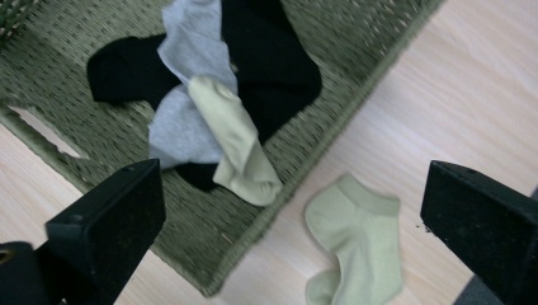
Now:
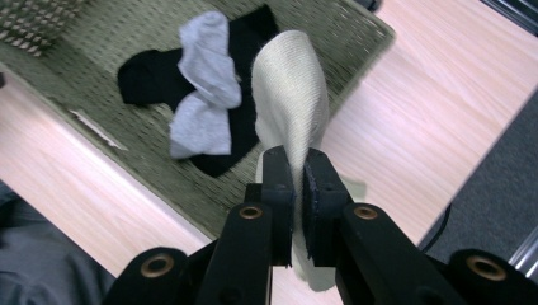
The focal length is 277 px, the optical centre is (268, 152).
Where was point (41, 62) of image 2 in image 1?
[0, 56]
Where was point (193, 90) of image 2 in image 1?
[178, 83]
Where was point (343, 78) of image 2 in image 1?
[365, 64]
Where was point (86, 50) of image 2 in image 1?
[54, 40]
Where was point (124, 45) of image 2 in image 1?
[99, 32]
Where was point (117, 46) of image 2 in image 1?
[90, 34]
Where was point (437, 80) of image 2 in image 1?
[486, 64]
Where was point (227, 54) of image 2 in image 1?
[220, 38]
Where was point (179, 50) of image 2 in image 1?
[162, 35]
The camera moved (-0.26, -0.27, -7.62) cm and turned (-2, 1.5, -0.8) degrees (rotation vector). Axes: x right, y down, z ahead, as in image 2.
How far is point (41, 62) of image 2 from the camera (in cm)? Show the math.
Same point in image 1: (0, 56)
Lens distortion: small
With the camera's turn undone = (0, 56) rotated by (2, -1.5, 0.8) degrees = (-17, 38)
Disparity in x = -17 − 41 = -58 px
Pixels from centre = -17 − 268 = -285 px
Depth = (focal length × move right − pixels from centre × move ahead) ÷ disparity = (277 × (-0.26) − (-285) × (-7.62)) ÷ (-58) = (-72.02 − 2171.7) ÷ (-58) = -2243.72 ÷ (-58) = 38.7 cm
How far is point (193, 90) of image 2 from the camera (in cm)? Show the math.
Same point in image 1: (178, 83)
Lens distortion: small
With the camera's turn undone = (178, 83) rotated by (2, -1.5, 0.8) degrees = (170, 71)
Disparity in x = 170 − 193 = -23 px
Pixels from centre = 170 − 268 = -98 px
Depth = (focal length × move right − pixels from centre × move ahead) ÷ disparity = (277 × (-0.26) − (-98) × (-7.62)) ÷ (-23) = (-72.02 − 746.76) ÷ (-23) = -818.78 ÷ (-23) = 35.6 cm
